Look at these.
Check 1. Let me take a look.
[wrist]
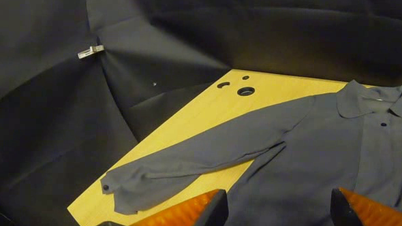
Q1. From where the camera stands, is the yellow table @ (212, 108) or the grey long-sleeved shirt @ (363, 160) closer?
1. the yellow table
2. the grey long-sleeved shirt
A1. 2

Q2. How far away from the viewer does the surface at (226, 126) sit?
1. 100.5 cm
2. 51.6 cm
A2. 2

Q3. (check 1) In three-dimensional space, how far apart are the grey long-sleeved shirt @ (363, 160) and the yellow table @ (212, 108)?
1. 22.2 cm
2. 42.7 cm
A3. 2

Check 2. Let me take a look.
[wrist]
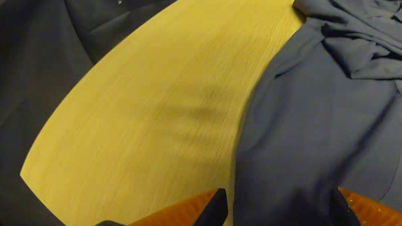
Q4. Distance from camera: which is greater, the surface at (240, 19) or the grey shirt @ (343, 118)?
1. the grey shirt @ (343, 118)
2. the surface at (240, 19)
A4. 2

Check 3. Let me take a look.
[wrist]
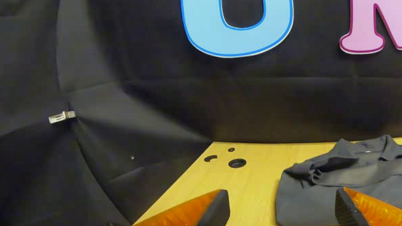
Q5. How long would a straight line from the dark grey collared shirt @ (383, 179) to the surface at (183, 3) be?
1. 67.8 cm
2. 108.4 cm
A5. 1

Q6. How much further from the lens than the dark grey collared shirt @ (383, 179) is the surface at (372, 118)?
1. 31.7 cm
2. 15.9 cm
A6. 2

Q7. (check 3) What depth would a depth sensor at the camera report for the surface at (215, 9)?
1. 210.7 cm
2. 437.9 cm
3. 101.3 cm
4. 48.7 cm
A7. 4

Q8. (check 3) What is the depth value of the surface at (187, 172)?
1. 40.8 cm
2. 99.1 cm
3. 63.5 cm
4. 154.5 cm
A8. 3

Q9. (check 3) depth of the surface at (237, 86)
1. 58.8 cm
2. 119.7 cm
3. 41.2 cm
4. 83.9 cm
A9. 1

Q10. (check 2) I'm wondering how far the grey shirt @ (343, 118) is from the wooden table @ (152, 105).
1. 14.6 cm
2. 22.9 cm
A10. 2

